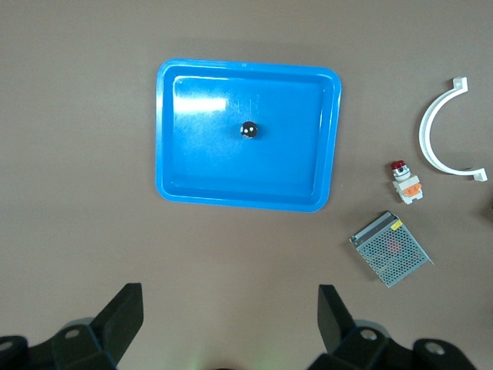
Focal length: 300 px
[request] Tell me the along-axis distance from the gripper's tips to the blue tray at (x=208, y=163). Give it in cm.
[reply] 43.5 cm
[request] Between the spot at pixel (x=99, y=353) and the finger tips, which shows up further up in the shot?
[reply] The finger tips
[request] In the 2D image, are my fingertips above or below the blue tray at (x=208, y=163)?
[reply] Below
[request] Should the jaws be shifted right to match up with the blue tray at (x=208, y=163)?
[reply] Nope
